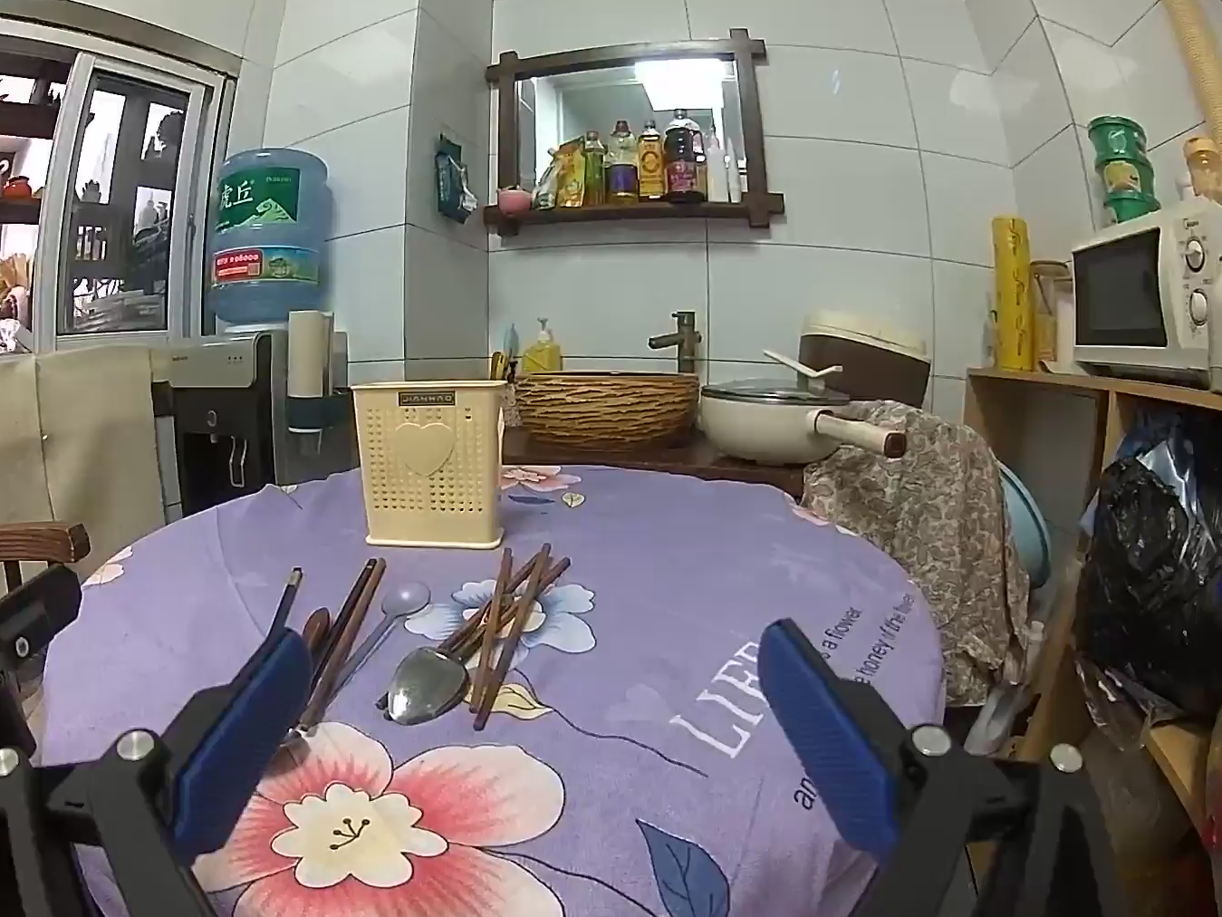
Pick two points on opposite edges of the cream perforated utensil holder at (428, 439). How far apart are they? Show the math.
True size ≈ 13.4 cm
Opposite edges: (360, 464), (499, 464)
Size in the image = 499 − 360 = 139 px
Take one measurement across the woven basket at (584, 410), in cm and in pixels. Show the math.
True size ≈ 13.7 cm
Opposite edges: (607, 372), (607, 447)
Size in the image = 447 − 372 = 75 px
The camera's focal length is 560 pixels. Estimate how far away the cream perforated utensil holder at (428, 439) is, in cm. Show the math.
Depth = focal length × true size ÷ size in the image = 560 × 13.4 ÷ 139 = 54.0 cm
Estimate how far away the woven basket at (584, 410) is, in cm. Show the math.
Depth = focal length × true size ÷ size in the image = 560 × 13.7 ÷ 75 = 102.3 cm
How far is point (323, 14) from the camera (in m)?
1.061
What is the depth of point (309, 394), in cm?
99.3
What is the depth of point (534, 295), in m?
1.441
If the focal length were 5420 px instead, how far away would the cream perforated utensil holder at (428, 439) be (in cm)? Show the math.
Depth = focal length × true size ÷ size in the image = 5420 × 13.4 ÷ 139 = 522.5 cm
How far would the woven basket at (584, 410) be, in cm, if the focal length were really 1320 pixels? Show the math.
Depth = focal length × true size ÷ size in the image = 1320 × 13.7 ÷ 75 = 241.1 cm
